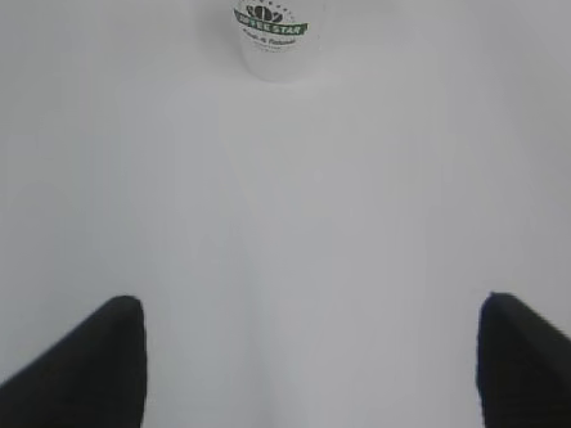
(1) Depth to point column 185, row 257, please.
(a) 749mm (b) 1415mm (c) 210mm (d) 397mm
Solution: (d)
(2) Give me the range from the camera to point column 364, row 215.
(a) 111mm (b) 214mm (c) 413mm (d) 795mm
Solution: (c)
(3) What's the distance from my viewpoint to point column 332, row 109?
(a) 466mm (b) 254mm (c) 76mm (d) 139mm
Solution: (a)
